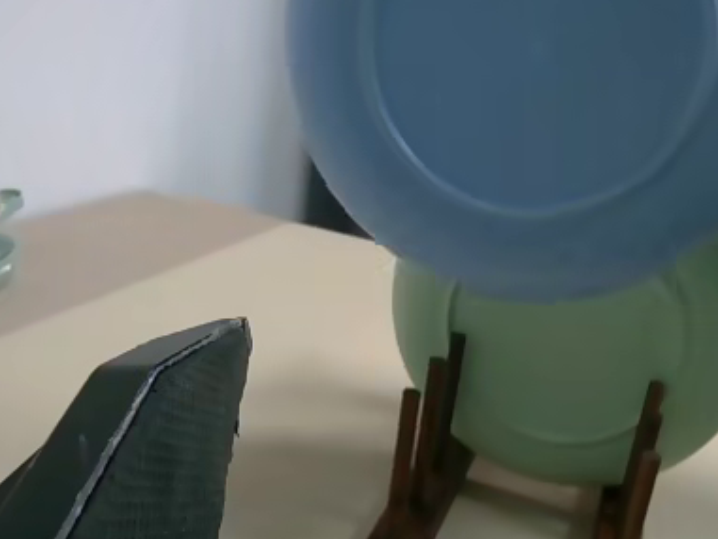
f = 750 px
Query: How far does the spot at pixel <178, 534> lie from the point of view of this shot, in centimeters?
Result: 7.8
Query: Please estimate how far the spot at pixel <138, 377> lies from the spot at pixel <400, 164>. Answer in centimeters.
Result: 16.5
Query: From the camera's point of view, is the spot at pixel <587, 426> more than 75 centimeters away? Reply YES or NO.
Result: NO.
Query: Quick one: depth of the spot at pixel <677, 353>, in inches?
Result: 13.1
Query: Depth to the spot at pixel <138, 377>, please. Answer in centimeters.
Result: 7.6
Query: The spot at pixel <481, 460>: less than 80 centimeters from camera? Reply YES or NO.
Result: YES.
